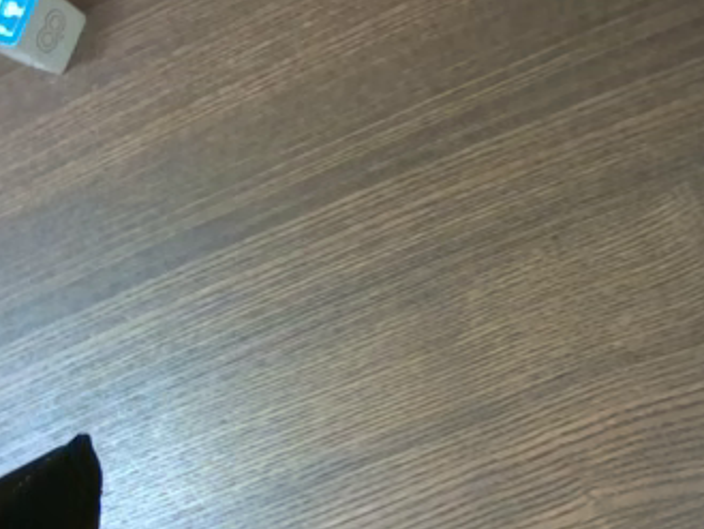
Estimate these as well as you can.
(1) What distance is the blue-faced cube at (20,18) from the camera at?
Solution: 30.0 cm
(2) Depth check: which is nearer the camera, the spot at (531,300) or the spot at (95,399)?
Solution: The spot at (531,300)
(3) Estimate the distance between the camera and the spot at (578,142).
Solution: 26.0 cm
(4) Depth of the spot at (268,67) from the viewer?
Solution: 30.1 cm
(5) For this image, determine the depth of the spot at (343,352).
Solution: 27.3 cm
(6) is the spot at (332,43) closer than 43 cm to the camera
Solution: Yes
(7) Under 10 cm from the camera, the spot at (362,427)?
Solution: No
